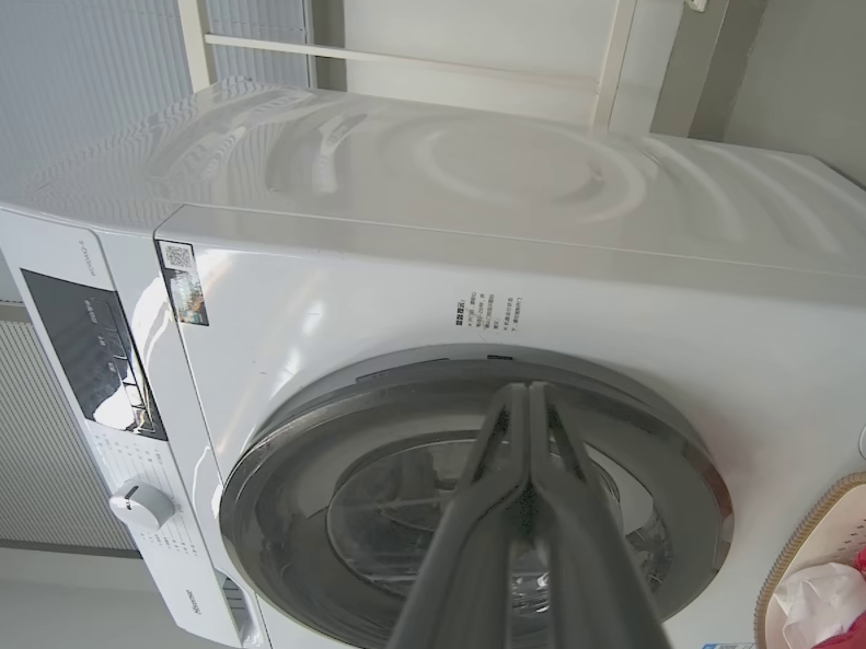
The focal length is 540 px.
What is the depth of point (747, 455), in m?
0.488
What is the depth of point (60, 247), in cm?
37.0
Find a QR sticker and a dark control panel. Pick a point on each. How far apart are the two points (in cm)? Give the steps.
QR sticker: at (182, 281), depth ≈ 37.8 cm
Dark control panel: at (91, 352), depth ≈ 41.5 cm
Gap across the image ≈ 10.8 cm
Depth gap = 41.5 - 37.8 = 3.7 cm
Total distance = √(gap across the image² + depth gap²) = √(10.8² + 3.7²) = 11.4 cm
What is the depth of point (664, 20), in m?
1.137
